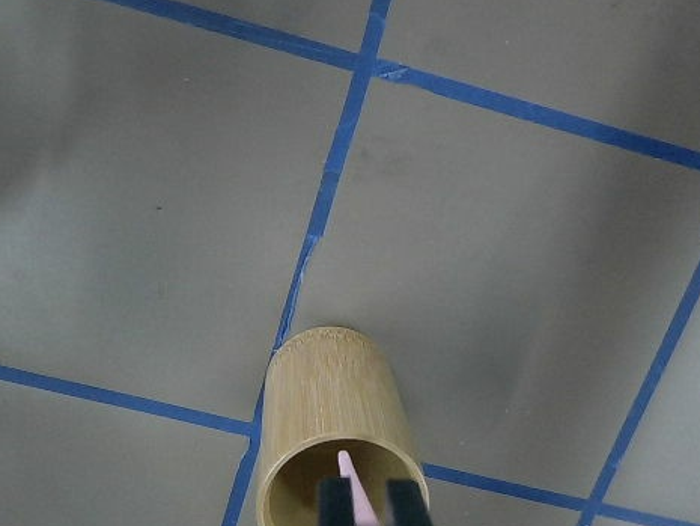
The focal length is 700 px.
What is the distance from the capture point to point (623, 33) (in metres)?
0.395

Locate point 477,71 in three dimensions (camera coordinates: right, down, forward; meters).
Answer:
(0.071, -0.107, 0.395)

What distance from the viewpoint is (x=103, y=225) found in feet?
1.334

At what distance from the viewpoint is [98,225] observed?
406 mm

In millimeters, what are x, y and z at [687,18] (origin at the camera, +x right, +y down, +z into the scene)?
(185, -134, 395)

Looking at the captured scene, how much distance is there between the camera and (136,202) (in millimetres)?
404

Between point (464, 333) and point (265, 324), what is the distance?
0.125 meters

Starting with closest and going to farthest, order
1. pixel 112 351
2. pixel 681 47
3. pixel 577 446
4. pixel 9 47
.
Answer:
pixel 9 47 → pixel 681 47 → pixel 112 351 → pixel 577 446

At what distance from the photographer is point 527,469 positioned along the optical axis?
0.475 meters

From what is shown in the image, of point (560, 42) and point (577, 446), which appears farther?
point (577, 446)

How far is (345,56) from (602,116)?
15.1 cm

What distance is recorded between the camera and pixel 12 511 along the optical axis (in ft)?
1.507

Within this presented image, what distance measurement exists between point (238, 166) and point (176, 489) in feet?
0.727

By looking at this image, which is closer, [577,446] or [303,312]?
[303,312]

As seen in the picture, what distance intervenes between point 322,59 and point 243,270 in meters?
0.131

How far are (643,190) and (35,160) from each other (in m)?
0.355

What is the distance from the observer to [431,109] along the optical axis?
0.400 meters

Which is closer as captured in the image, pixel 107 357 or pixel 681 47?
pixel 681 47

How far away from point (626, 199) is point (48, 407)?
14.95 inches

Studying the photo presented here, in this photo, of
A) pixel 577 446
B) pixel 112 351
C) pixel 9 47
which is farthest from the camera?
pixel 577 446

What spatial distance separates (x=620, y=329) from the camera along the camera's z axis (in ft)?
1.474

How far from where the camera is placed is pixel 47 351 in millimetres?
428

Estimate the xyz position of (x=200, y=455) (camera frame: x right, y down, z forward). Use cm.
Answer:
(-9.8, 12.7, 45.6)
